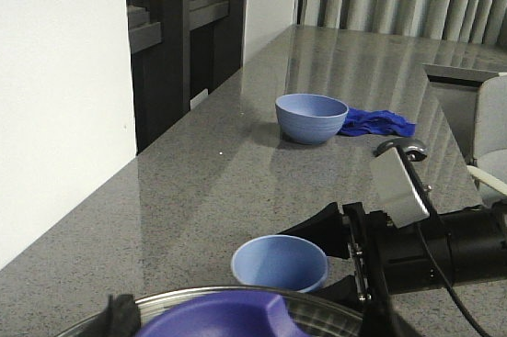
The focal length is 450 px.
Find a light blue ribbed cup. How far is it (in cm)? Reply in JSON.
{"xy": [278, 261], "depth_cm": 42.3}
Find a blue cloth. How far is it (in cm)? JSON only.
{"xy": [360, 121], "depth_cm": 98.5}
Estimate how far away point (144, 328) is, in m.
0.107
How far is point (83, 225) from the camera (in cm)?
58.8
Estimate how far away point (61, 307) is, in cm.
46.0
